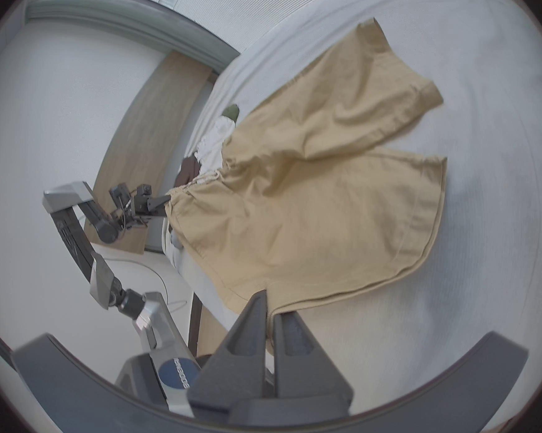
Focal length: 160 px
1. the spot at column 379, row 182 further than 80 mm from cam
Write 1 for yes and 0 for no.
1
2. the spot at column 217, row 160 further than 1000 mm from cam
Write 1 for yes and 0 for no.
0
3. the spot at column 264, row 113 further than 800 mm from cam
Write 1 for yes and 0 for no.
0
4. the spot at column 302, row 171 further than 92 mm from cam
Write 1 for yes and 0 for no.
1
